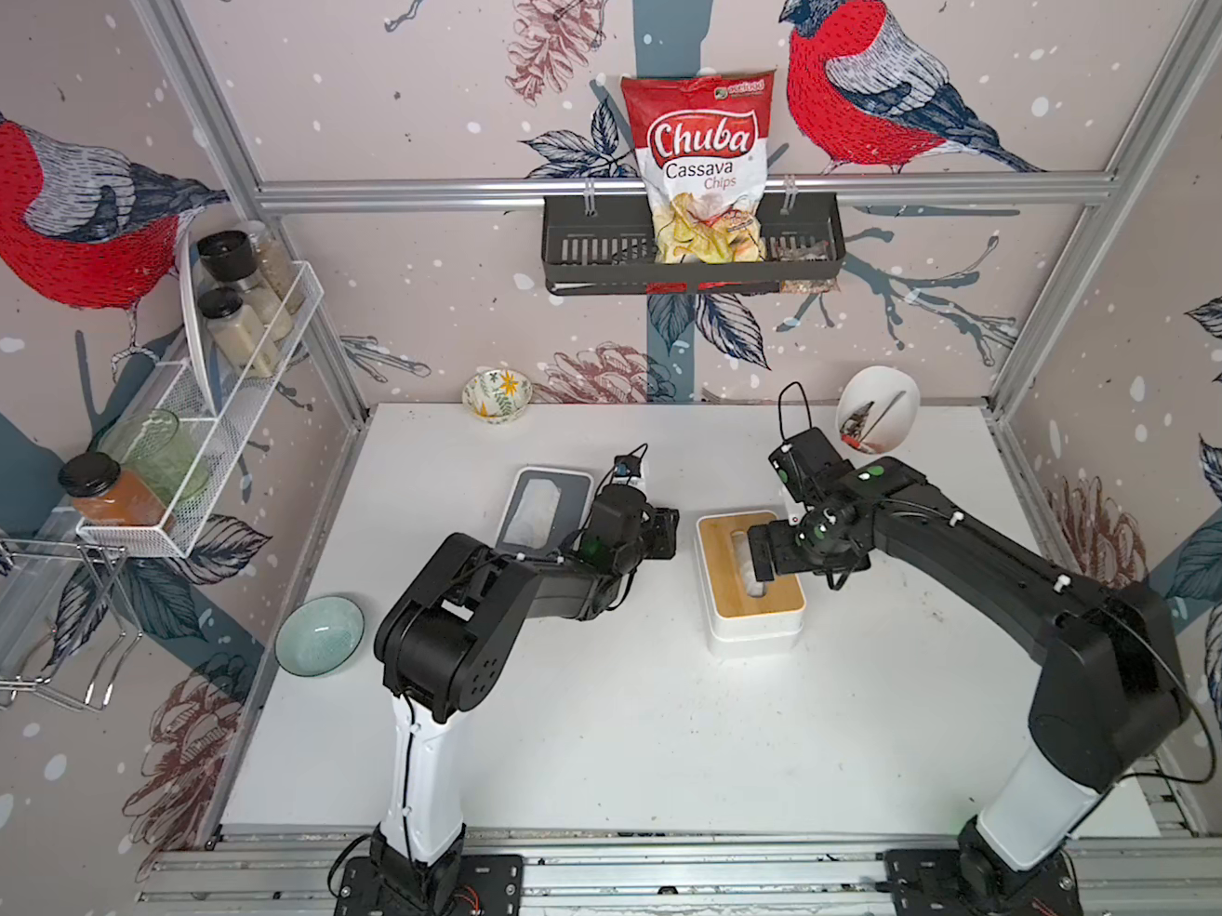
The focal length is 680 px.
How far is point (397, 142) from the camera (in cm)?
90.7
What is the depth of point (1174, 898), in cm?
74.8
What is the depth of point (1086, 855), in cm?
77.9
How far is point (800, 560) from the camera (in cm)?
78.1
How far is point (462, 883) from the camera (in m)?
0.74
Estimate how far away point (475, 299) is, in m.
1.11
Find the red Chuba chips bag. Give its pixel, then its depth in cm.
(703, 141), 81.2 cm
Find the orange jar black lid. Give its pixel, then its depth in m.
(102, 491), 0.599 m
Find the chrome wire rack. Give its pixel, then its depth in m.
(54, 616), 0.656 m
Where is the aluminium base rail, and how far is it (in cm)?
(197, 888), 76.0 cm
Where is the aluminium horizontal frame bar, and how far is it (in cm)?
(938, 191), 96.1 cm
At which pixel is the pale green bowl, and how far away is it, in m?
(316, 637), 0.922 m
